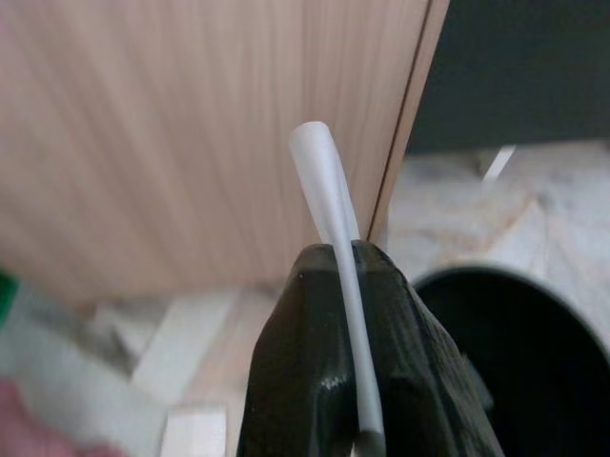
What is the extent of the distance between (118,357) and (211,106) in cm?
58.8

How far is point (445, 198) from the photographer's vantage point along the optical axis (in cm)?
93.9

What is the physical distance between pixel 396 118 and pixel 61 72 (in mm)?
326

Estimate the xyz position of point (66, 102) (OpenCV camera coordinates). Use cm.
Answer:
(-22.1, -11.6, 35.6)

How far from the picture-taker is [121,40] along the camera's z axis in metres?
0.315

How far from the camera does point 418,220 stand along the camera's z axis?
35.71 inches

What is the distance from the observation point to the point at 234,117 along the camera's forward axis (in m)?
0.396

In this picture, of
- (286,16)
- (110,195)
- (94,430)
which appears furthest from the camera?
(94,430)

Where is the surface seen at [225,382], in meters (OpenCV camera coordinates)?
(-0.148, 0.291, 0.717)

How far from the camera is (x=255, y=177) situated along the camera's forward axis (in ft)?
1.564

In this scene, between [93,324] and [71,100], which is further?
[93,324]

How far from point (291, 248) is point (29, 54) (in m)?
0.419

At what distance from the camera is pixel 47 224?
498 mm

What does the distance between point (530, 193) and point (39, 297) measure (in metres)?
1.165

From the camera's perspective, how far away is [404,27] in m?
0.339

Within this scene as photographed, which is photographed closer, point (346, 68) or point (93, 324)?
point (346, 68)

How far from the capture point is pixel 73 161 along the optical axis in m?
0.416

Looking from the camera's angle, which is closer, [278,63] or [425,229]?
[278,63]

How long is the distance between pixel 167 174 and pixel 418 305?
0.434 meters

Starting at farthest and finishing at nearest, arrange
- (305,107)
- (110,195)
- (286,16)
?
(110,195), (305,107), (286,16)

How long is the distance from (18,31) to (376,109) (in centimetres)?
32.0

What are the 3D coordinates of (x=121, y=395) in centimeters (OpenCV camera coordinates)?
(-33.8, 31.1, 70.7)

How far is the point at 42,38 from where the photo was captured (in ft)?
1.004
